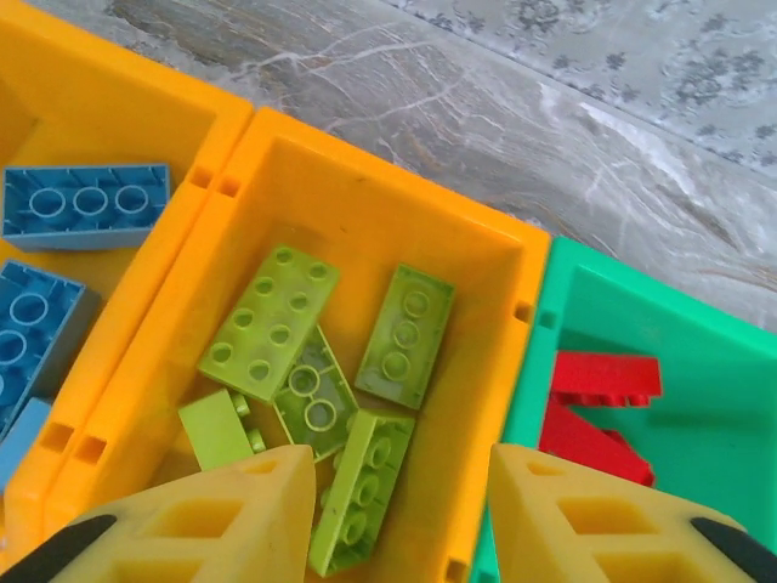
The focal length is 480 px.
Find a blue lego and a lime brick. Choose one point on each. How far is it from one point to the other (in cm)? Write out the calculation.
Blue lego: pixel (57, 207), depth ≈ 20.1 cm
Lime brick: pixel (251, 355), depth ≈ 18.7 cm
Offset across the image ≈ 10.7 cm
Depth offset = 20.1 - 18.7 = 1.4 cm
Total distance = sqrt(offset across the image^2 + depth offset^2) = sqrt(10.7^2 + 1.4^2) = 10.8 cm
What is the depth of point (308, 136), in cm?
17.0
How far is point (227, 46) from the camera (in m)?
0.26
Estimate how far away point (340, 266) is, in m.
0.24
